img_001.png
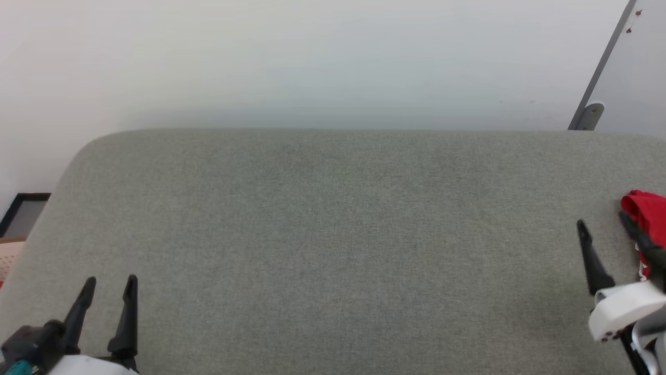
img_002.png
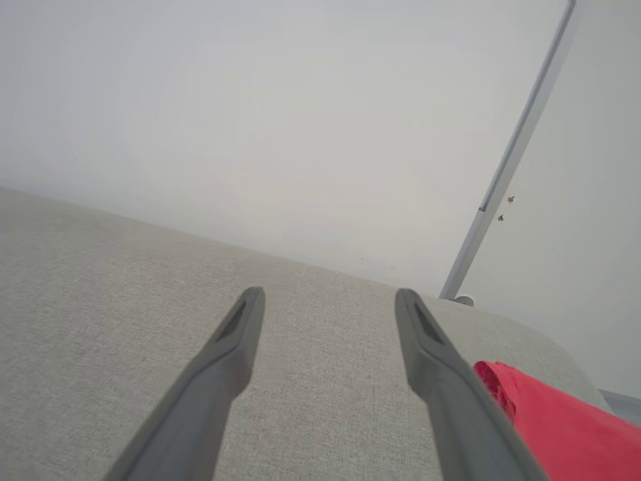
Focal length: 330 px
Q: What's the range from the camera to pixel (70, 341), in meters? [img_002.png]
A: approximately 0.261 m
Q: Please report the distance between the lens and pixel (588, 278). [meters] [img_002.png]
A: approximately 0.663 m
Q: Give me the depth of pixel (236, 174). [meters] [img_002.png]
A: approximately 0.580 m
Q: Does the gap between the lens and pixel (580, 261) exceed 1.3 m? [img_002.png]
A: no
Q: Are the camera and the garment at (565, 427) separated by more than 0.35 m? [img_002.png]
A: no
